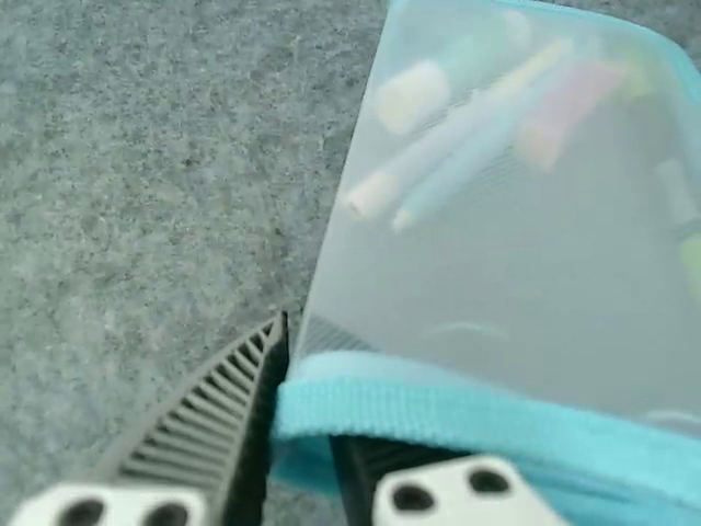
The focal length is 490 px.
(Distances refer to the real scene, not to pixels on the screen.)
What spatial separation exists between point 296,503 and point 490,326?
89 millimetres

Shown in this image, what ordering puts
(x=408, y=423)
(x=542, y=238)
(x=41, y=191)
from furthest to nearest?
(x=41, y=191), (x=542, y=238), (x=408, y=423)

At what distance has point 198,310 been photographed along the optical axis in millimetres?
197

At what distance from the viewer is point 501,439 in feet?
0.26

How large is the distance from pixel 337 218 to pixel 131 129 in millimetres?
120

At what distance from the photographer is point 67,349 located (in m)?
0.19

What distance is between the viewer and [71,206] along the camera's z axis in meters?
0.22

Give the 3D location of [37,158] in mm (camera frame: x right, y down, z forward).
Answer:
(-144, -50, 229)

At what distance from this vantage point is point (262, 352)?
10.5 centimetres

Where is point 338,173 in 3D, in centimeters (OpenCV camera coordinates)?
(-0.5, -4.1, 22.2)

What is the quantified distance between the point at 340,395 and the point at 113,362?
0.14 meters

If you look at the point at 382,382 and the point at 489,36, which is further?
the point at 489,36

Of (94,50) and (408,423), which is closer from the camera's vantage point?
(408,423)

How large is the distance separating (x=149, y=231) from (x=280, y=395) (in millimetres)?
145

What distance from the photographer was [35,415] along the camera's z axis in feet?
0.61

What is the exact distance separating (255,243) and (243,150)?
0.161ft

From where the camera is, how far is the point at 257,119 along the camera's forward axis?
23.5 cm

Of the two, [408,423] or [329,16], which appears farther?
[329,16]

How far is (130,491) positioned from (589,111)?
0.660 feet

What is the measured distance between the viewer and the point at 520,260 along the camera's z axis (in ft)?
0.56

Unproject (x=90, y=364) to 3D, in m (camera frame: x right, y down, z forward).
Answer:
(-0.100, 0.038, 0.191)

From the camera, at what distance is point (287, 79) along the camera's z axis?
24.4 centimetres

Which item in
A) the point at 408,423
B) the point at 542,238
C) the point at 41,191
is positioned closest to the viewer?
the point at 408,423
